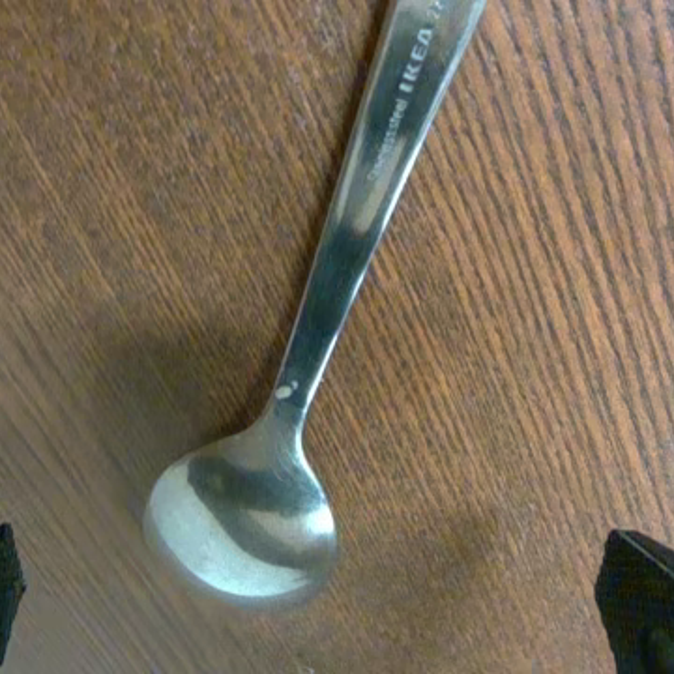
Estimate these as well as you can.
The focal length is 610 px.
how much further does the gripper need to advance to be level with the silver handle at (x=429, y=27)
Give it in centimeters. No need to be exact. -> 3 centimeters
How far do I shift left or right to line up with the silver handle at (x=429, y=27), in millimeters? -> 20 millimeters to the right
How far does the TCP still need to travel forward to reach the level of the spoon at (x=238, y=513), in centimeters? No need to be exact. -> 4 centimeters
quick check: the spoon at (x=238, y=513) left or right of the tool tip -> Left
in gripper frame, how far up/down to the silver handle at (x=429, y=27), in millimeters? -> 76 millimeters up
